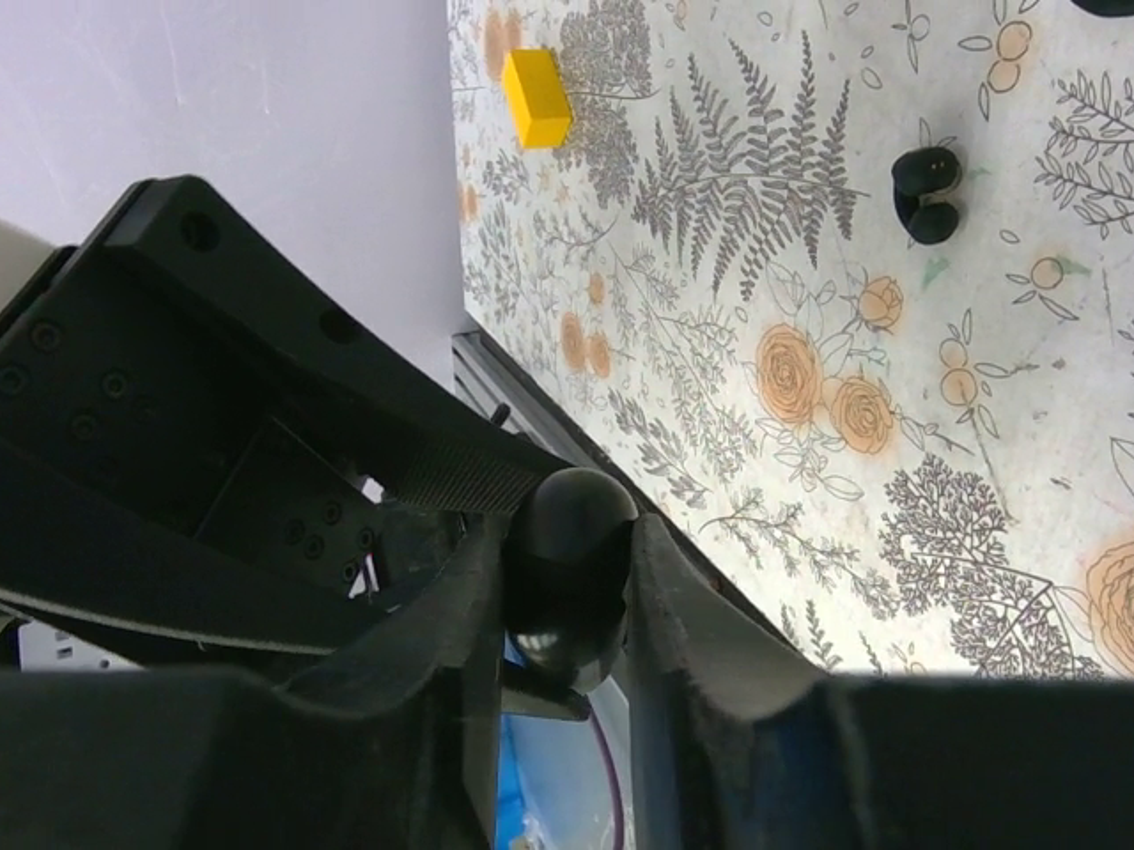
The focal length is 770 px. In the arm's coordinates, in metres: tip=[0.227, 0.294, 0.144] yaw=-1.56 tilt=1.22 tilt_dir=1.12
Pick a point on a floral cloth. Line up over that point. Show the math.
Floral cloth: at (970, 438)
Where the gripper would land: (1065, 415)
Error right in the image ≈ -0.025 m
Error up in the image ≈ -0.018 m
Image right, in the arm's axes = (cos(yaw), sin(yaw)) = (cos(-1.56), sin(-1.56)) = (0.011, -1.000)
Image up, in the arm's axes = (-sin(yaw), cos(yaw)) = (1.000, 0.011)
Move = error right × image right + error up × image up = -0.025 × (0.011, -1.000) + (-0.018) × (1.000, 0.011) = (-0.018, 0.025) m
Goal = tip + move = (0.227, 0.294) + (-0.018, 0.025) = (0.209, 0.319) m
Length of the move = √((-0.018)² + 0.025²) = 0.031 m
Lined up before moving (within 0.02 m)? 0.031 ≥ 0.02, so no
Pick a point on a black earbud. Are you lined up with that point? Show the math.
Black earbud: at (927, 169)
Where the gripper would land: (1065, 415)
Error right in the image ≈ -0.046 m
Error up in the image ≈ 0.057 m
Image right, in the arm's axes = (cos(yaw), sin(yaw)) = (cos(-1.56), sin(-1.56)) = (0.011, -1.000)
Image up, in the arm's axes = (-sin(yaw), cos(yaw)) = (1.000, 0.011)
Move = error right × image right + error up × image up = -0.046 × (0.011, -1.000) + 0.057 × (1.000, 0.011) = (0.056, 0.047) m
Goal = tip + move = (0.227, 0.294) + (0.056, 0.047) = (0.283, 0.341) m
Length of the move = √(0.056² + 0.047²) = 0.073 m
Lined up (within 0.02 m)? 0.073 ≥ 0.02, so no
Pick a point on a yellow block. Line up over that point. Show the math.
Yellow block: at (530, 75)
Where the gripper would land: (1065, 415)
Error right in the image ≈ -0.335 m
Error up in the image ≈ 0.079 m
Image right, in the arm's axes = (cos(yaw), sin(yaw)) = (cos(-1.56), sin(-1.56)) = (0.011, -1.000)
Image up, in the arm's axes = (-sin(yaw), cos(yaw)) = (1.000, 0.011)
Move = error right × image right + error up × image up = -0.335 × (0.011, -1.000) + 0.079 × (1.000, 0.011) = (0.075, 0.336) m
Goal = tip + move = (0.227, 0.294) + (0.075, 0.336) = (0.302, 0.630) m
Length of the move = √(0.075² + 0.336²) = 0.344 m
Lined up before moving (within 0.02 m)? 0.344 ≥ 0.02, so no
